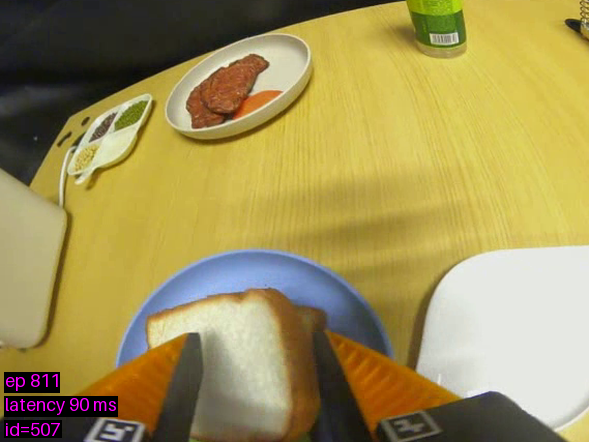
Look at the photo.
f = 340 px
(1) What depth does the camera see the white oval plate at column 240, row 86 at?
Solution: 0.376 m.
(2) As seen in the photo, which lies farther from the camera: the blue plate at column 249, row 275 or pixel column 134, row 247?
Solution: Pixel column 134, row 247, I'd say.
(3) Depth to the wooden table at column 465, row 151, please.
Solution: I'd say 0.257 m.
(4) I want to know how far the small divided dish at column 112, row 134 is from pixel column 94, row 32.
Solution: Close to 0.292 m.
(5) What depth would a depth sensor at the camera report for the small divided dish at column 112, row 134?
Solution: Approximately 0.450 m.
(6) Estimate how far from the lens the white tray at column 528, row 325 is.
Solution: 0.168 m or so.
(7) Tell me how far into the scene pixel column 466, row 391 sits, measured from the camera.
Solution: Estimated at 0.161 m.
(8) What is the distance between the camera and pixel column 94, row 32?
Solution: Pixel column 94, row 32 sits about 0.479 m away.
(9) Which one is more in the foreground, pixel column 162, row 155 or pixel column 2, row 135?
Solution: Pixel column 162, row 155, I think.
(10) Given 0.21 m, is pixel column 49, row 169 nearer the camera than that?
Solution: No
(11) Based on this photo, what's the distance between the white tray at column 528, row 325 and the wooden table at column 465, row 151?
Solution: The distance is about 0.167 m.
